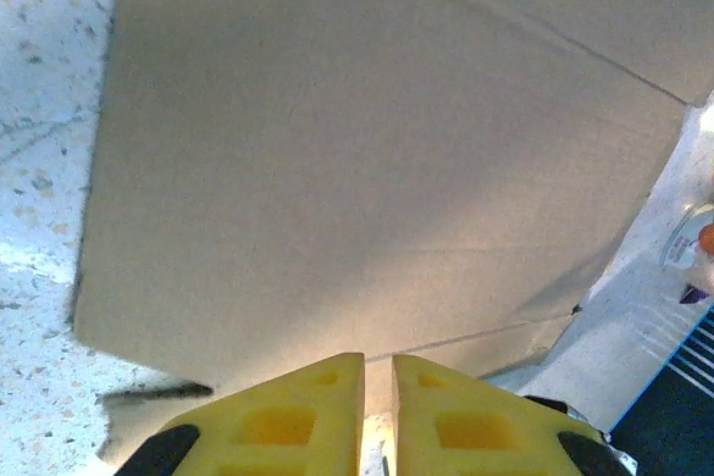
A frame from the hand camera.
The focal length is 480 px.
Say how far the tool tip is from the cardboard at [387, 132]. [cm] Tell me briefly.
From the fingertips, the distance to the cardboard at [387, 132] comes to 10.4 centimetres.
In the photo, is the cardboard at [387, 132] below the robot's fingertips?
No.
